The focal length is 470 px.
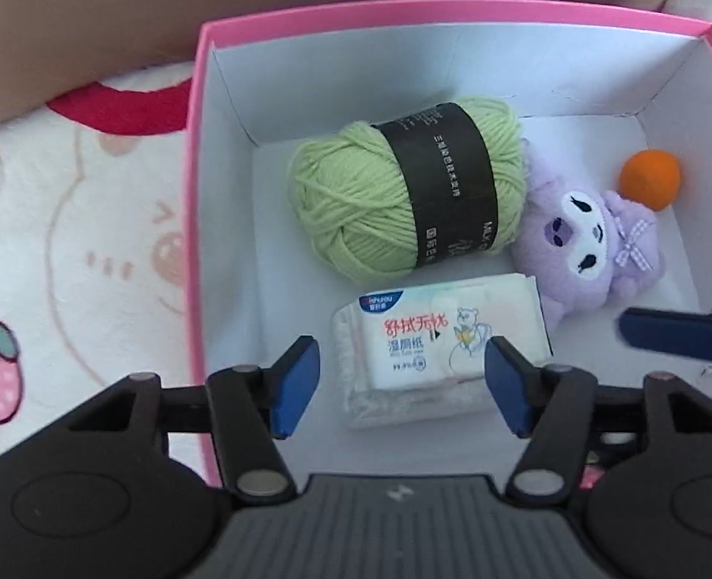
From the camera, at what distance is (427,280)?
0.246 m

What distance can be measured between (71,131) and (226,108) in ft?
0.518

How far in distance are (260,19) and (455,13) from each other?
0.088 m

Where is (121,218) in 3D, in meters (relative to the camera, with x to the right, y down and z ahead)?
(-0.149, -0.041, 0.268)

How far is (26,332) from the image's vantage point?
24.8 centimetres

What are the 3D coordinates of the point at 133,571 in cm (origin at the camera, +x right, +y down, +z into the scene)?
(-2.8, 3.5, 4.6)

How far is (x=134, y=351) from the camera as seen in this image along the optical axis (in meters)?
0.248

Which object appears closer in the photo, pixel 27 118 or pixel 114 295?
pixel 114 295

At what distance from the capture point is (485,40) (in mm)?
202

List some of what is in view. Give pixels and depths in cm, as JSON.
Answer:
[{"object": "white blanket", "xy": [48, 201], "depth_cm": 26.9}]

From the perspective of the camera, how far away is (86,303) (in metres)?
0.254

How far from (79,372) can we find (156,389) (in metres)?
0.197

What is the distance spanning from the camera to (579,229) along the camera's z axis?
0.731 ft

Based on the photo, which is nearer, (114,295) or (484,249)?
(484,249)

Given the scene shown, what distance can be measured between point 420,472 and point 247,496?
18.7 centimetres

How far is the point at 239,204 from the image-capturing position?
232 mm

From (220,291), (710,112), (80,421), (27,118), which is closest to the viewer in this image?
(80,421)

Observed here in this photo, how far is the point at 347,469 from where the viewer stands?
9.12 inches
